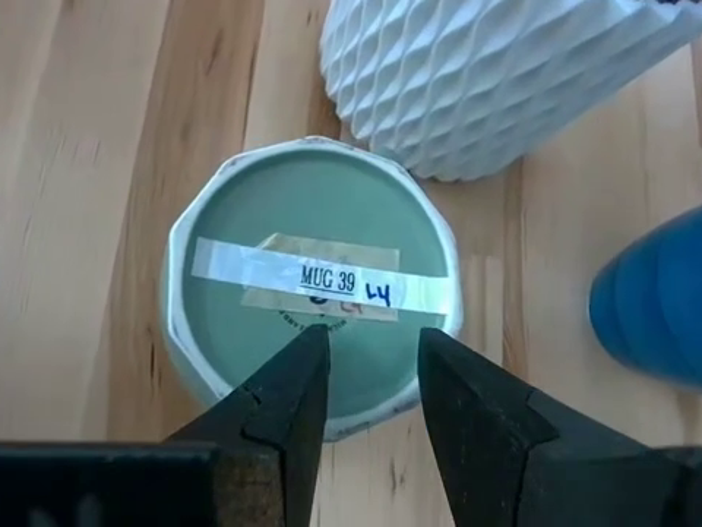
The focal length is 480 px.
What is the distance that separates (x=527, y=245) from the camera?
243 mm

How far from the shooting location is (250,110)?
0.713 feet

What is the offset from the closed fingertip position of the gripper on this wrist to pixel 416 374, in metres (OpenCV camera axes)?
(0.009, 0.006, 0.001)

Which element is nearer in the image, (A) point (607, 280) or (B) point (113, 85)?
(B) point (113, 85)

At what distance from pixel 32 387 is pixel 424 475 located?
0.162 m

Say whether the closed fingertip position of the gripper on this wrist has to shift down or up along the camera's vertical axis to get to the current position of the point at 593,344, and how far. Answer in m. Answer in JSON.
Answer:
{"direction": "down", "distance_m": 0.021}

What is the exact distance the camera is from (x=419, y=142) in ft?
0.649

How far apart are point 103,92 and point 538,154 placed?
8.48 inches

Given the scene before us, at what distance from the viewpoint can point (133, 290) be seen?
188 millimetres

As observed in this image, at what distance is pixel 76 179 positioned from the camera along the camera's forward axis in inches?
7.51

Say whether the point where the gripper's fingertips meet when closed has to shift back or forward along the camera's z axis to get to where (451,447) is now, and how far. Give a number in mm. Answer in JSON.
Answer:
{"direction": "back", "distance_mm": 25}

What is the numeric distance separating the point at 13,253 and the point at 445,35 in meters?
0.176

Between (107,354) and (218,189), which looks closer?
(218,189)

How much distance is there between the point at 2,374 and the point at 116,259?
0.058m

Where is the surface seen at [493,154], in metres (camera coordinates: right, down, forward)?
(0.060, -0.046, 0.201)

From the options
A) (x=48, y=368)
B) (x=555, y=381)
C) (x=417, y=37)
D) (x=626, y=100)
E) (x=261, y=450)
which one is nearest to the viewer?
(x=261, y=450)

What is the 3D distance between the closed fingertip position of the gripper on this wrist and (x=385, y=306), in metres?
0.011

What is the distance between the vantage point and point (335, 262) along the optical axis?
11.7 cm

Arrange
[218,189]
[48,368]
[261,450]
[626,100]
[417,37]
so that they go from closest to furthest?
[261,450] < [218,189] < [417,37] < [48,368] < [626,100]

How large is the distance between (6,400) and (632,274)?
26.1cm

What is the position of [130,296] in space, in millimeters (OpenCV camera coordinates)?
(-89, 13, 188)

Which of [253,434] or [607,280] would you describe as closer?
[253,434]

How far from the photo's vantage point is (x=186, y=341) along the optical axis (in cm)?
9.6

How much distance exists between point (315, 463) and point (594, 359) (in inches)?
7.86

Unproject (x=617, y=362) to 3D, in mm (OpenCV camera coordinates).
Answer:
(136, 50, 243)

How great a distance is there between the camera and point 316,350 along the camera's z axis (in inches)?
3.59

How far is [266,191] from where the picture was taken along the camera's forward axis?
115mm
